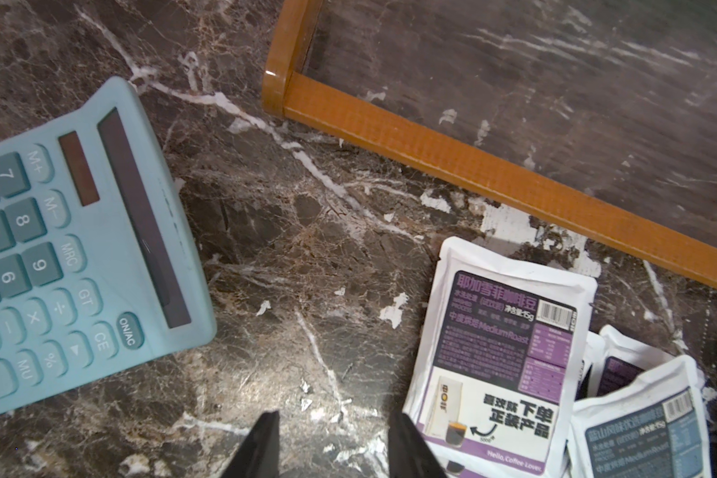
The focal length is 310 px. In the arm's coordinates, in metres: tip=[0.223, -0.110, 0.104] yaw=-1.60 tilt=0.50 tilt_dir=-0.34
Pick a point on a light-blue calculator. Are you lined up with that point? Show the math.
Light-blue calculator: pixel (43, 249)
Going straight down, the gripper lands at: (308, 345)
Offset right in the picture ≈ -0.129 m
Offset up in the picture ≈ 0.054 m
Picture right, in the arm's axes = (cos(yaw), sin(yaw)) = (cos(-1.60), sin(-1.60)) = (-0.029, -1.000)
Picture up, in the arm's axes = (-sin(yaw), cos(yaw)) = (1.000, -0.029)
Move = offset right × picture right + offset up × picture up = -0.129 × (-0.029, -1.000) + 0.054 × (1.000, -0.029) = (0.058, 0.127) m
Target = tip + move = (0.223, -0.110) + (0.058, 0.127) = (0.281, 0.017) m
Length of the move = √(0.058² + 0.127²) = 0.140 m
Lined up (within 0.02 m)? 0.140 ≥ 0.02, so no
